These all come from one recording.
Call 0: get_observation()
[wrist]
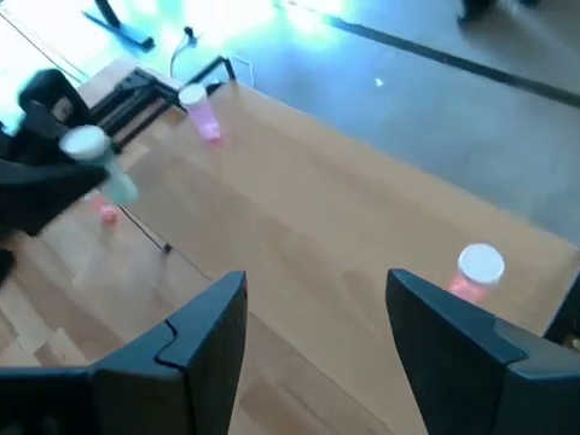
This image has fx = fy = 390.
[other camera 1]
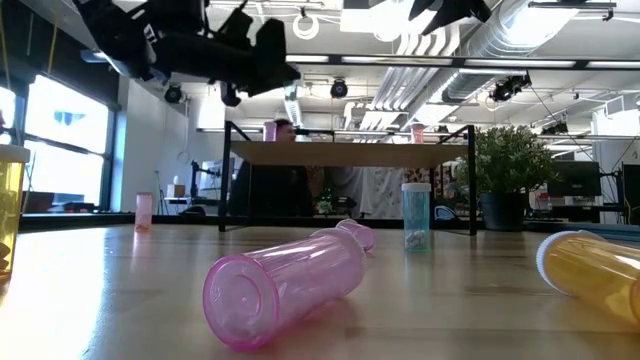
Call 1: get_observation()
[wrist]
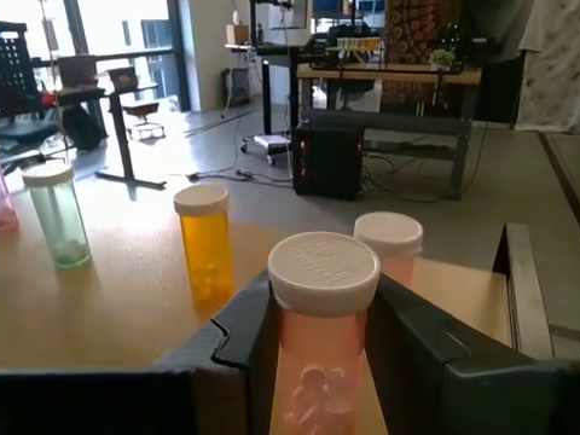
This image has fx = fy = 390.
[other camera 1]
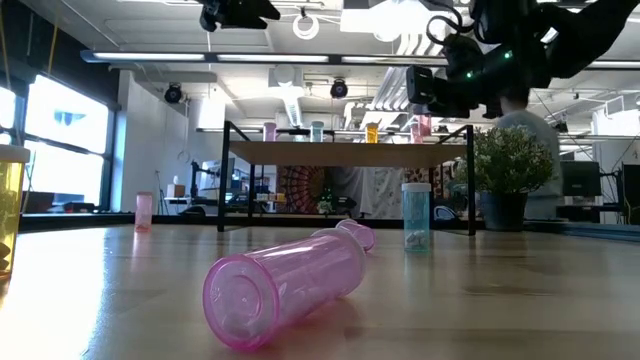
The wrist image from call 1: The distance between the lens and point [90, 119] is 352.3 centimetres.
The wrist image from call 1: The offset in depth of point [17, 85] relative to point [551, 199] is -81.0 centimetres.
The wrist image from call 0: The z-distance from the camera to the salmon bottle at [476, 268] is 24.7 centimetres.
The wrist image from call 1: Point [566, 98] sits 400.7 centimetres from the camera.
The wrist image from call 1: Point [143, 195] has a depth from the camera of 288.2 centimetres.
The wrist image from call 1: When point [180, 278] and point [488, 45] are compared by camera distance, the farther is point [488, 45].
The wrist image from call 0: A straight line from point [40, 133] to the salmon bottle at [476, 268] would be 31.7 centimetres long.
